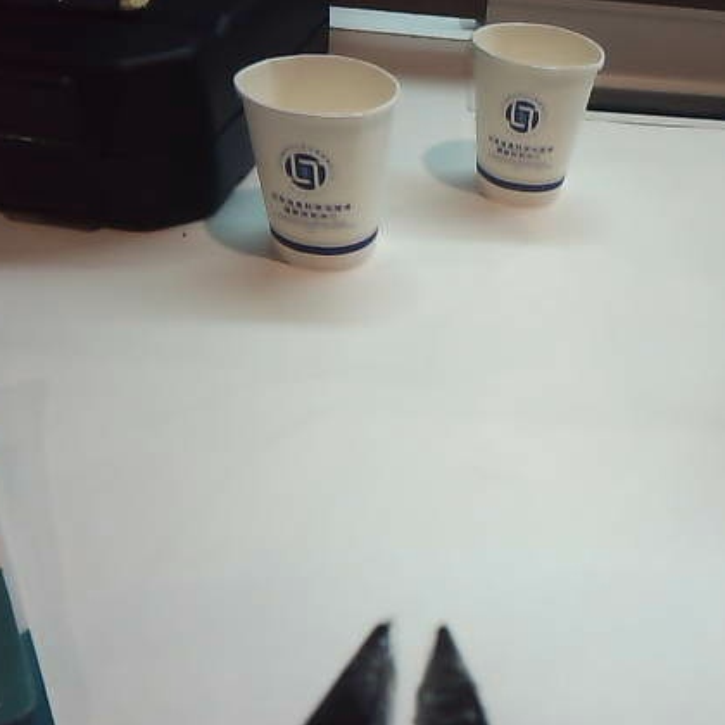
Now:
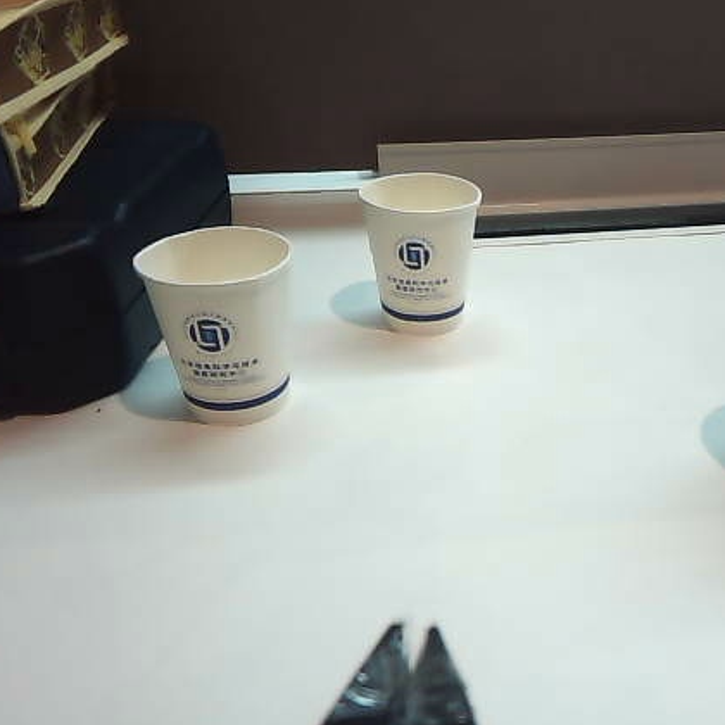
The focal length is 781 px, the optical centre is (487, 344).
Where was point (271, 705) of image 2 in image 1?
[338, 552]
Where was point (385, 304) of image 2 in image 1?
[482, 167]
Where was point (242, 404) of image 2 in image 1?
[328, 250]
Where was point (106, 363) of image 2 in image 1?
[195, 186]
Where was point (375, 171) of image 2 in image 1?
[481, 21]
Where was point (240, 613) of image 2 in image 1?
[313, 458]
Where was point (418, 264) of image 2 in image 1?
[525, 127]
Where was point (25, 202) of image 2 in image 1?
[125, 1]
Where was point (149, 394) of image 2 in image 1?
[235, 225]
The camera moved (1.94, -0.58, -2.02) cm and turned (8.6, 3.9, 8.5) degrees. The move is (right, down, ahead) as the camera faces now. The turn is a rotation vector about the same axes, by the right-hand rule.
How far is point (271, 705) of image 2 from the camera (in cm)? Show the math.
Same point in image 1: (338, 552)
Lens distortion: small
Without the rotation = (338, 552) rotated by (-8.6, -3.9, -8.5) degrees = (316, 713)
Parallax in x = 316 − 271 = 45 px
Pixels from centre = 316 − 487 = -171 px
Depth = (focal length × move right − pixels from centre × move ahead) / parallax = (781 × 1.94 − (-171) × (-2.02)) / 45 = (1515.14 − 345.42) / 45 = 1169.72 / 45 = 26.0 cm
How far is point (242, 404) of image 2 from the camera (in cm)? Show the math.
Same point in image 1: (328, 250)
Lens distortion: small
Without the rotation = (328, 250) rotated by (-8.6, -3.9, -8.5) degrees = (269, 395)
Parallax in x = 269 − 242 = 27 px
Pixels from centre = 269 − 487 = -218 px
Depth = (focal length × move right − pixels from centre × move ahead) / parallax = (781 × 1.94 − (-218) × (-2.02)) / 27 = (1515.14 − 440.36) / 27 = 1074.78 / 27 = 39.8 cm
